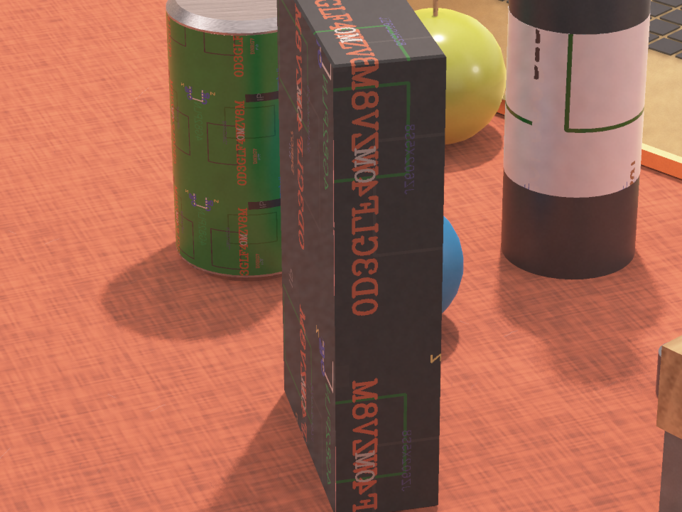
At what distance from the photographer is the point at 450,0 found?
125.0 cm

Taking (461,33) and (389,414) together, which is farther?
(461,33)

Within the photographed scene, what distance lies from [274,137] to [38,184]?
168 mm

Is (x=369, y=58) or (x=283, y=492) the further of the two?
(x=283, y=492)

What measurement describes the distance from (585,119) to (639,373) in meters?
0.11

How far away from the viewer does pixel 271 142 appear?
95.4cm

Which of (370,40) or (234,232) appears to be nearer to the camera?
(370,40)

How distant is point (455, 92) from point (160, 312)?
0.20 metres

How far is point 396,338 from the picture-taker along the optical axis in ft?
2.61

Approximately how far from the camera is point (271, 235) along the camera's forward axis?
974mm

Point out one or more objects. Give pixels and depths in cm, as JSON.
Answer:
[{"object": "can", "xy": [226, 136], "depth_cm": 95.1}]

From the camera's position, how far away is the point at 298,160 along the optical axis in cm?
81.9

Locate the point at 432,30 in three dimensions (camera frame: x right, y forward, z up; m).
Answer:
(0.044, 1.077, 0.107)

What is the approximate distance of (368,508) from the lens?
32.48 inches

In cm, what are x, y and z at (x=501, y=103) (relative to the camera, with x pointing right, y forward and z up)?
(8.1, 113.6, 7.7)

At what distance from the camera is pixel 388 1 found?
791 mm

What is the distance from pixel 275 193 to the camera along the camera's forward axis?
3.168 ft

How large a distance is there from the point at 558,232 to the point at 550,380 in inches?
3.55
